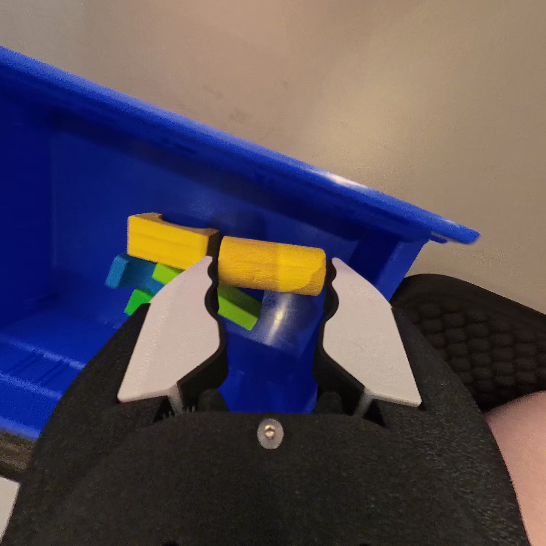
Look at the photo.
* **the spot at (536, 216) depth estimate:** 6.7 in
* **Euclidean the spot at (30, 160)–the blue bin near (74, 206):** 1.6 in
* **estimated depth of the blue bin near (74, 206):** 7.9 in
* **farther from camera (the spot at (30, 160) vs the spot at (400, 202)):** The spot at (30, 160)
